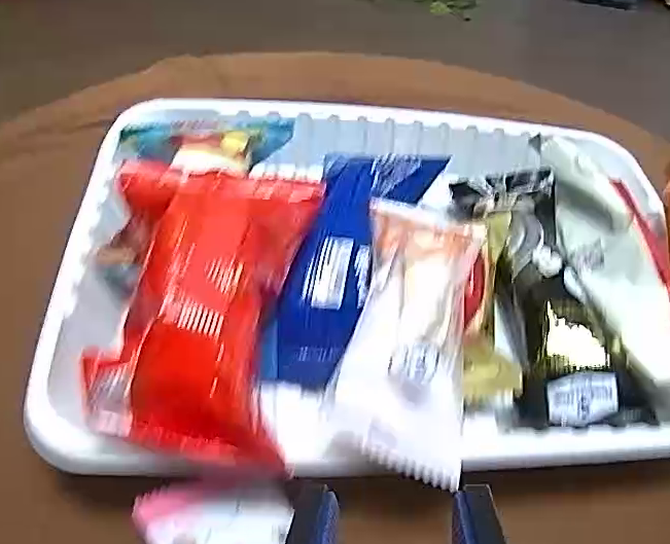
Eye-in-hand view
pixel (385,265) depth = 245 mm.
pixel (135,467) distance to camera = 193 mm.
true distance pixel (135,467) to pixel (385,265) = 119 mm.
nearer of pixel (553,205) and pixel (91,506) = Pixel (91,506).
which farther pixel (347,0) or pixel (187,36) = Pixel (347,0).
